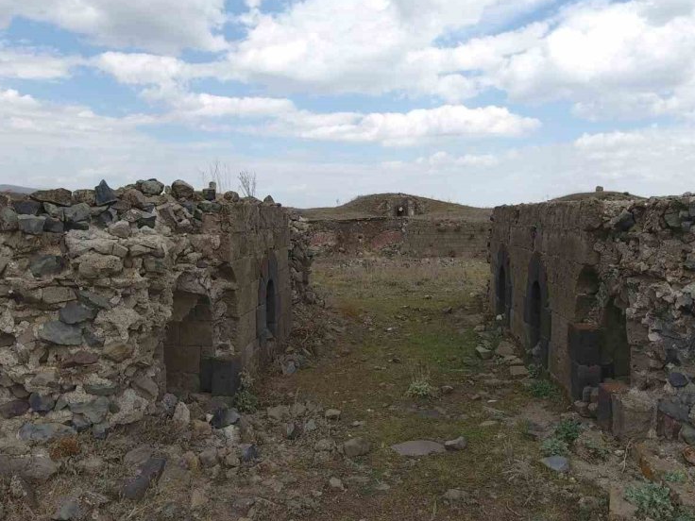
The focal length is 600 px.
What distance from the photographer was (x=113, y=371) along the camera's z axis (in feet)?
15.6

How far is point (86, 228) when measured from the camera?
487 centimetres

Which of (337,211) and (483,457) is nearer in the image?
(483,457)

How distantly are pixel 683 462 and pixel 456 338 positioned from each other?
5.85 meters

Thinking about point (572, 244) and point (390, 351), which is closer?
point (572, 244)

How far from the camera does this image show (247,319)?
7.07 m

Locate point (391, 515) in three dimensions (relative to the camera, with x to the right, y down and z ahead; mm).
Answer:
(315, 1820, 4257)

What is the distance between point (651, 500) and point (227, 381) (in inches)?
165

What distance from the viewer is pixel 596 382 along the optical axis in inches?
244

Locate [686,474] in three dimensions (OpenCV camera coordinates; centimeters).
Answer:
(246, 155, 420)

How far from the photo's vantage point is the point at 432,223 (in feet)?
82.4

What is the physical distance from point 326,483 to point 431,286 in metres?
11.4

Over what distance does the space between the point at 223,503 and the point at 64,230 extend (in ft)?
7.91

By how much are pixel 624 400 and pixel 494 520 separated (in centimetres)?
178

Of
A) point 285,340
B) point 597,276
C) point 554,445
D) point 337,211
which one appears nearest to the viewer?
point 554,445

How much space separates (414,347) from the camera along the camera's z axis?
9.47 m

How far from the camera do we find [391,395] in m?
7.04

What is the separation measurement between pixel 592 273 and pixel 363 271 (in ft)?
41.5

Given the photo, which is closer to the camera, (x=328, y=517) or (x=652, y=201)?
(x=328, y=517)

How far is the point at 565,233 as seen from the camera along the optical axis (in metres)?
6.97

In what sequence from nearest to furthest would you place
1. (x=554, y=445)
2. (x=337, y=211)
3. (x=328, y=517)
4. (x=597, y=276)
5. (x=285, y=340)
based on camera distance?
1. (x=328, y=517)
2. (x=554, y=445)
3. (x=597, y=276)
4. (x=285, y=340)
5. (x=337, y=211)

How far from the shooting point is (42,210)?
4.81 m

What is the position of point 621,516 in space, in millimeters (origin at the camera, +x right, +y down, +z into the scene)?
(1831, 1711, 3900)
